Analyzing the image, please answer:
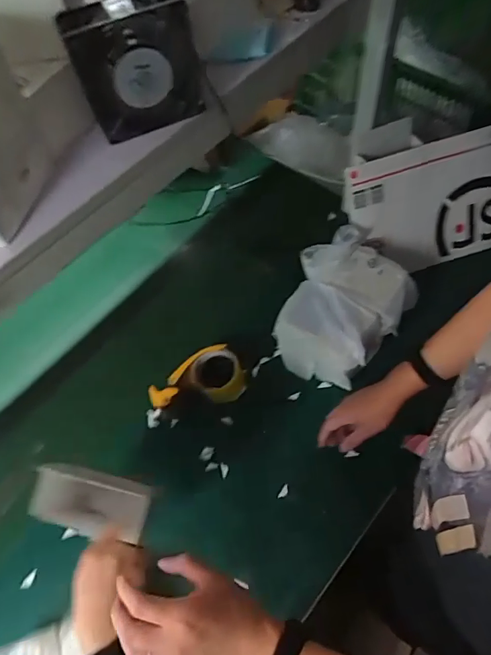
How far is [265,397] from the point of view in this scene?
0.893 meters

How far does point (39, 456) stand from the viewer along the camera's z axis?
838 mm

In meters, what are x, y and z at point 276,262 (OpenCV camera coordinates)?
(0.070, -0.141, 1.007)

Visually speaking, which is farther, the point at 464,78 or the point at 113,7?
the point at 464,78

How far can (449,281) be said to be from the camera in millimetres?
963

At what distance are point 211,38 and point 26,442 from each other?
721 millimetres

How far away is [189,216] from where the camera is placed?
109.7 cm

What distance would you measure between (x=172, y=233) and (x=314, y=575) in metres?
0.811

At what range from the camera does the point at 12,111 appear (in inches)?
17.68

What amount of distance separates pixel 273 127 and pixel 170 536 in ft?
3.320

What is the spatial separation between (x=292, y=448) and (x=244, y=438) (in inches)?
4.04

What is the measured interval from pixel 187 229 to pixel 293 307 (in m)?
0.453

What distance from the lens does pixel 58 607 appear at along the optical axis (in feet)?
2.308

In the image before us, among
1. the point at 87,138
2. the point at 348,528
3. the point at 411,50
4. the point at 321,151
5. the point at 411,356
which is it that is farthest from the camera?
the point at 411,50

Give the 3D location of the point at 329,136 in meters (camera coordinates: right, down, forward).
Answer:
(0.231, -0.518, 1.251)

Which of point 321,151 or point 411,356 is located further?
point 321,151

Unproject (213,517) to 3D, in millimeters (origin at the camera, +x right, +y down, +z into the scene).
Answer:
(-60, 366, 857)

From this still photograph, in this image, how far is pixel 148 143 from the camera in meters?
0.547

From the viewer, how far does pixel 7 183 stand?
0.463 m

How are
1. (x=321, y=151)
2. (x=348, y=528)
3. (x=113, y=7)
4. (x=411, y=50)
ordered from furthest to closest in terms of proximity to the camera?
(x=411, y=50) → (x=321, y=151) → (x=348, y=528) → (x=113, y=7)

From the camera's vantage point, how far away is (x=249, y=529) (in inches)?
33.80

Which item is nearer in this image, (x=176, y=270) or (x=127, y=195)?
(x=127, y=195)

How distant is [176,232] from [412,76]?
0.751 meters
